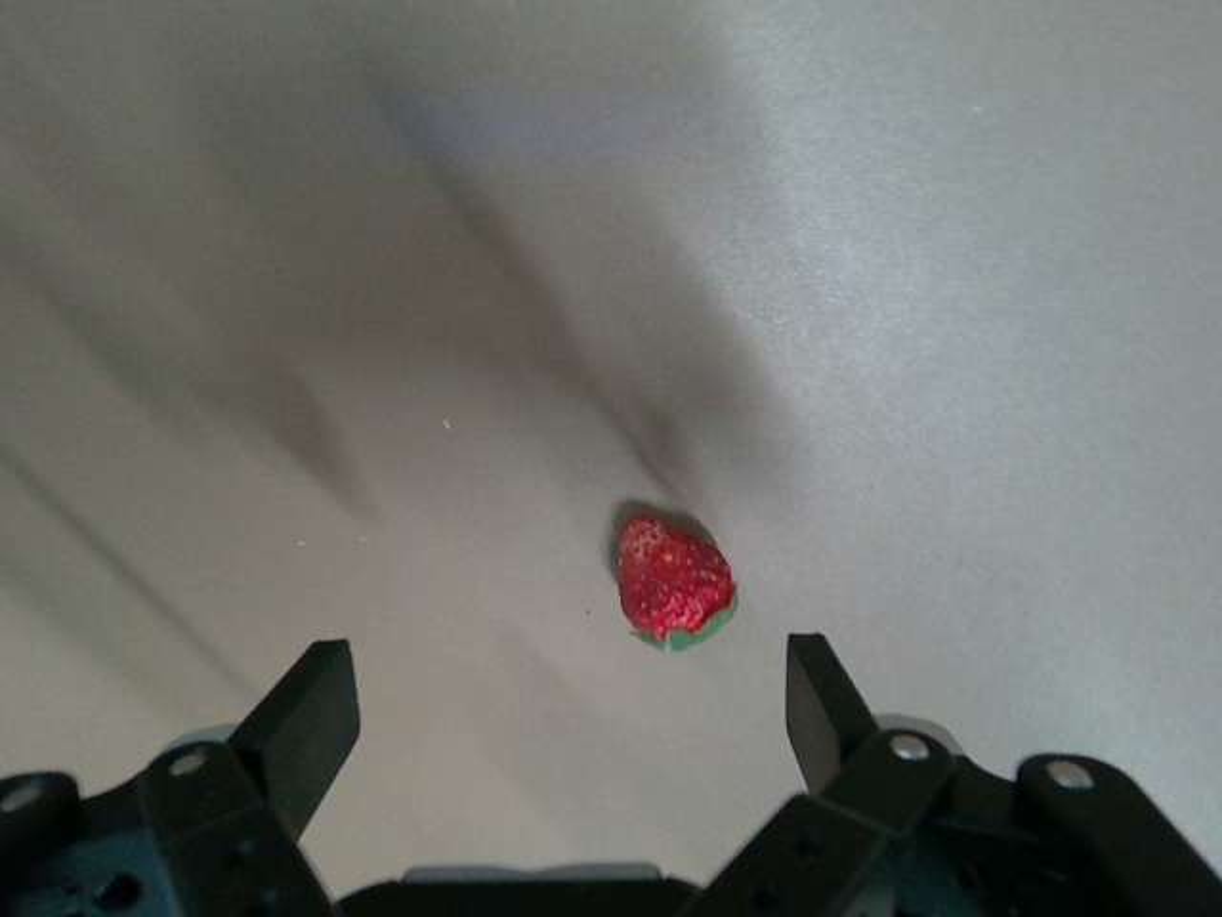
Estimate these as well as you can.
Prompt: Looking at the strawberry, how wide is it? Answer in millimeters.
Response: 33 mm

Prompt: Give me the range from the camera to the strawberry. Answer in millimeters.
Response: 196 mm

